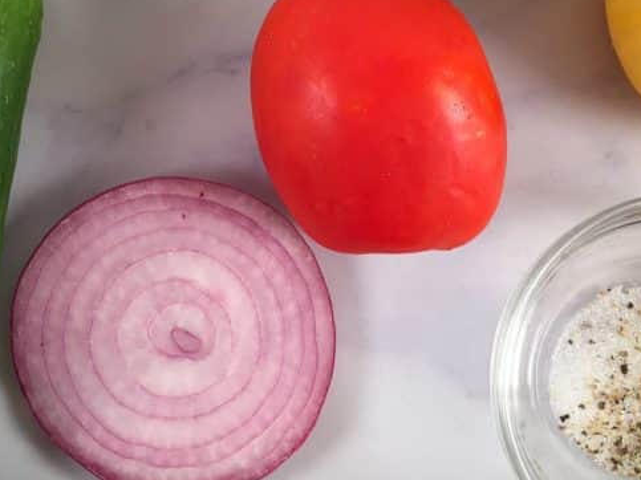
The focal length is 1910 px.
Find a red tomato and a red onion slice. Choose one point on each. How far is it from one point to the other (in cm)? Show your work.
Red tomato: at (377, 112), depth ≈ 41.5 cm
Red onion slice: at (173, 338), depth ≈ 45.9 cm
Gap in the image plane ≈ 6.8 cm
Depth gap = 45.9 - 41.5 = 4.4 cm
Total distance = √(gap in the image plane² + depth gap²) = √(6.8² + 4.4²) = 8.1 cm
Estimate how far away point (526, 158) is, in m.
0.471
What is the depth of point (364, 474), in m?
0.467
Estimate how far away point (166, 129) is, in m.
0.470
